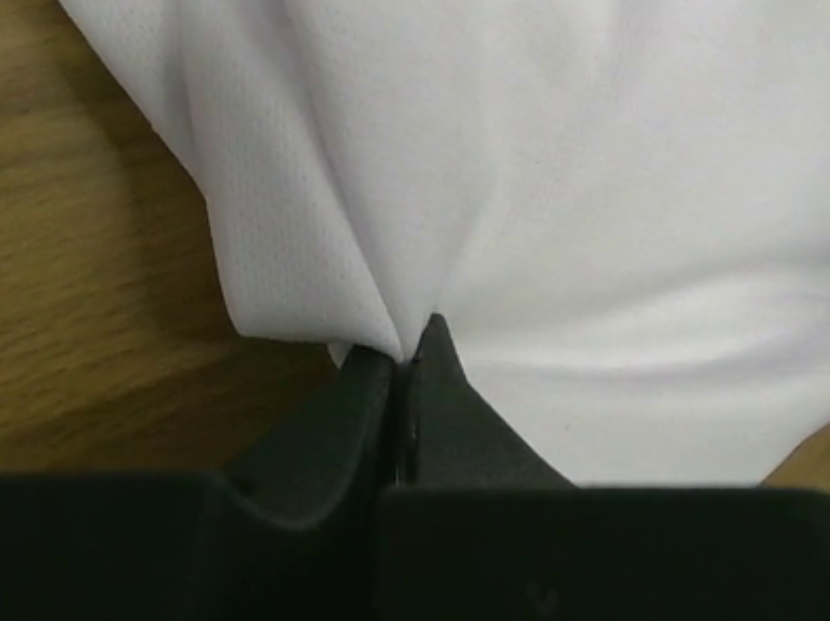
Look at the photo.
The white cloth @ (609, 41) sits 16.3 cm from the camera.
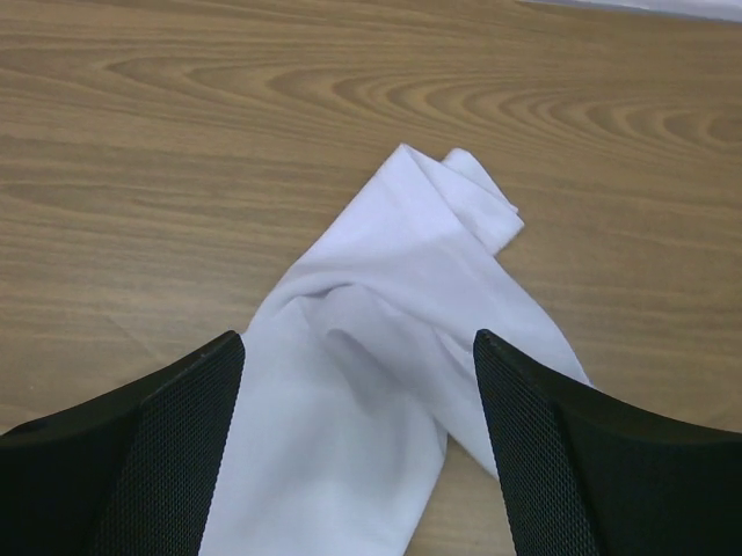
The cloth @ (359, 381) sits 22.6 cm from the camera.
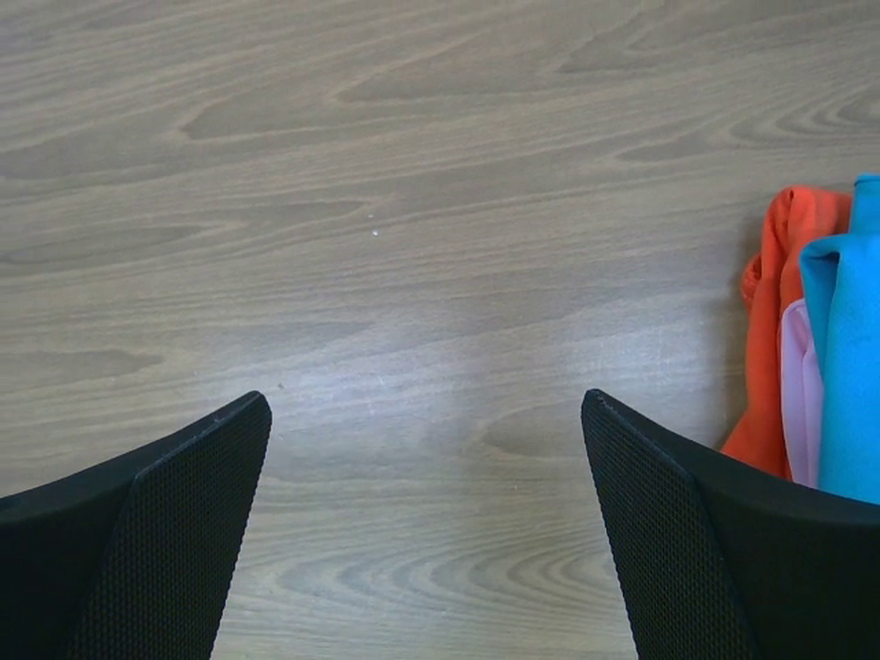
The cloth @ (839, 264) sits 18.3 cm from the camera.
